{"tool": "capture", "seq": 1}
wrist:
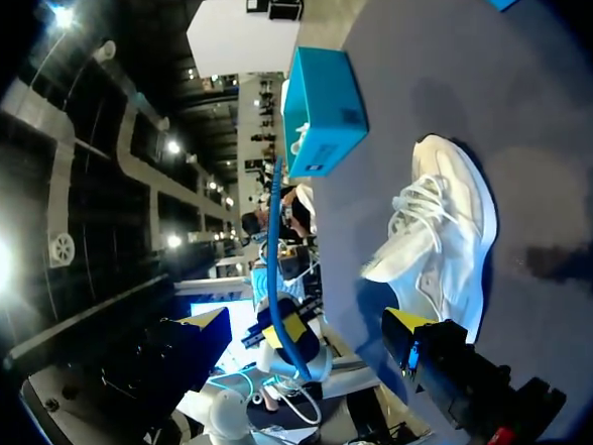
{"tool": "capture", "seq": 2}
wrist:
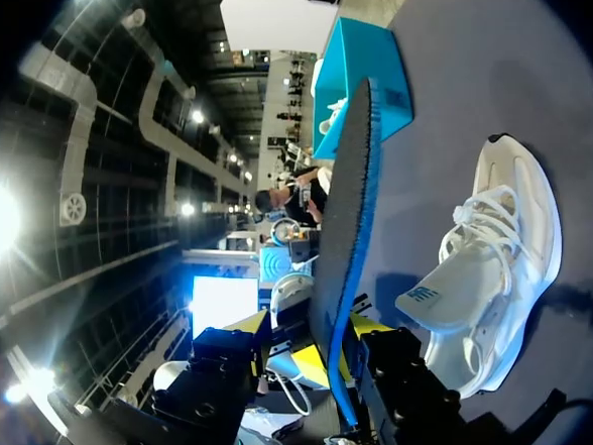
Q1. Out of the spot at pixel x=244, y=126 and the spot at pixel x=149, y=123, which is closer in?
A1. The spot at pixel x=149, y=123

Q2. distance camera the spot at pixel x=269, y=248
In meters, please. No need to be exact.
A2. 3.2 m

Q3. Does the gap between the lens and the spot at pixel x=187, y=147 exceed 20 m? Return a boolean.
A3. False

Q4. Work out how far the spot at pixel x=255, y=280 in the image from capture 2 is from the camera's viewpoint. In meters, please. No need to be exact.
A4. 1.9 m

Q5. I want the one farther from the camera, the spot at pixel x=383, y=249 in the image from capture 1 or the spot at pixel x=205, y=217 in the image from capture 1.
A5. The spot at pixel x=205, y=217 in the image from capture 1

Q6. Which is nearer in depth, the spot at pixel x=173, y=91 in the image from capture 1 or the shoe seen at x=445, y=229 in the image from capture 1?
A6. The shoe seen at x=445, y=229 in the image from capture 1

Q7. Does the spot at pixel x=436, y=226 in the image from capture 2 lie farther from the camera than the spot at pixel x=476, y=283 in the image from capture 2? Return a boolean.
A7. True

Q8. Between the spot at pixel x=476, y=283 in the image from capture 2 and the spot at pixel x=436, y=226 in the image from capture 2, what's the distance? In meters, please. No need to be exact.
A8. 0.2 m

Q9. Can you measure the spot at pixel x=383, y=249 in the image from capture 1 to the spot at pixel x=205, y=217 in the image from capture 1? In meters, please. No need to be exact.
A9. 7.9 m

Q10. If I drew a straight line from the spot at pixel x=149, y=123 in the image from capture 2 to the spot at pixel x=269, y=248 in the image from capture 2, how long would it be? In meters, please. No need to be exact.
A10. 5.1 m

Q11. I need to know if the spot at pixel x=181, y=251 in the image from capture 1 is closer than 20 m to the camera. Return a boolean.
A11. True

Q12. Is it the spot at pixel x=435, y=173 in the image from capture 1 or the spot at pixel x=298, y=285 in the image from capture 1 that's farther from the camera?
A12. The spot at pixel x=298, y=285 in the image from capture 1

